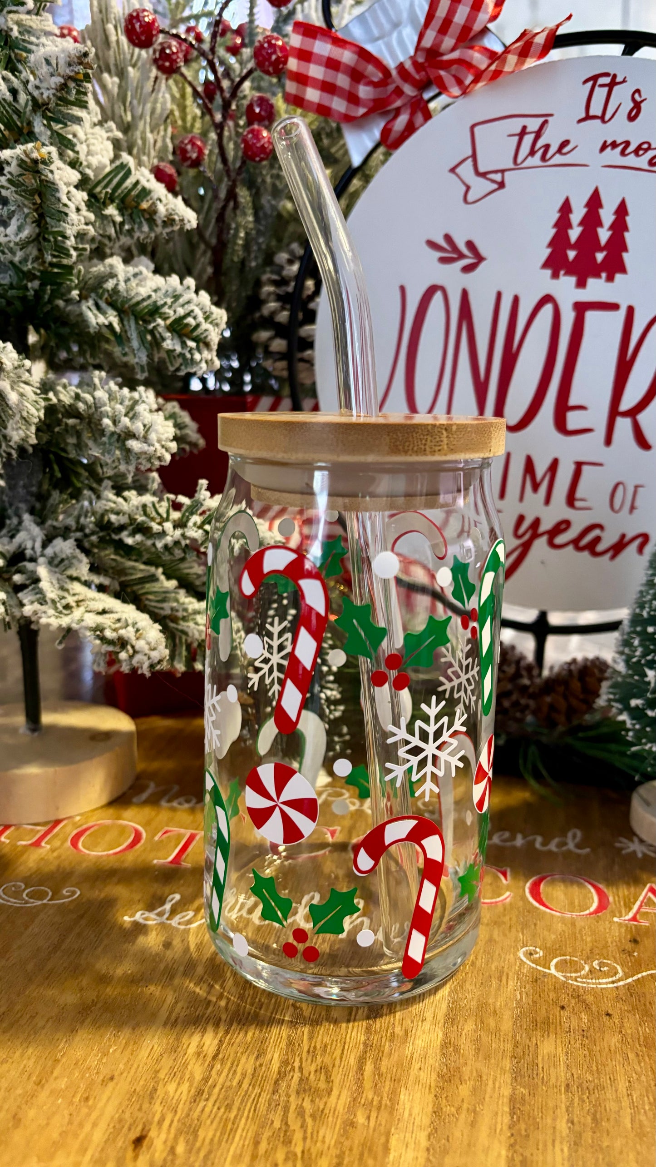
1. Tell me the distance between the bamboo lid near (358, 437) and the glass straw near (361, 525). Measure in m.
0.04
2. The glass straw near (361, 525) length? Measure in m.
0.21
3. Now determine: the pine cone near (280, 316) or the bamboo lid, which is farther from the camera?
pine cone
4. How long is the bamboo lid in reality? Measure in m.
0.06
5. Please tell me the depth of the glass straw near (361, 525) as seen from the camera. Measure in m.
0.33
